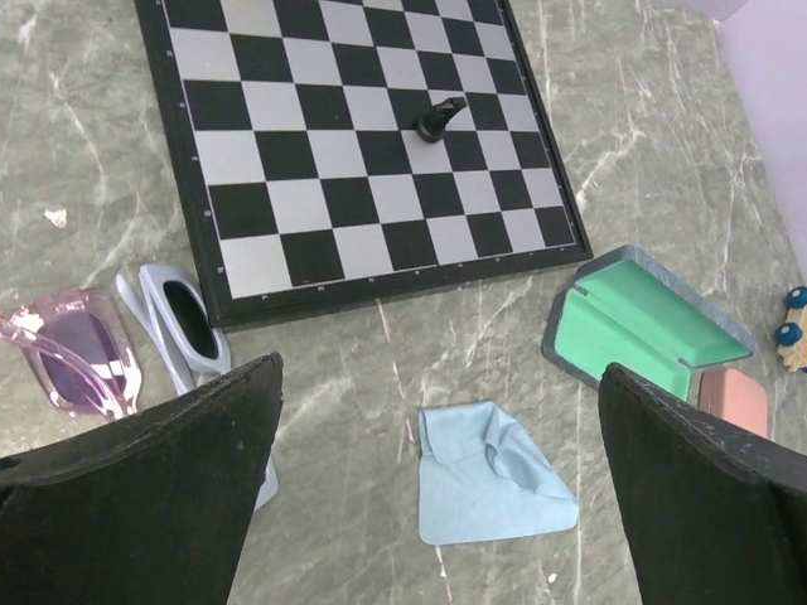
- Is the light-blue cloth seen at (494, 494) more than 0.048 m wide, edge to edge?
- yes
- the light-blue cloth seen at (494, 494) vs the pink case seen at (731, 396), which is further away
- the pink case
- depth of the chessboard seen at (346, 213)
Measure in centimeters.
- 36.9 cm
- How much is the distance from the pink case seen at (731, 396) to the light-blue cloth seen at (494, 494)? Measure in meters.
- 0.270 m
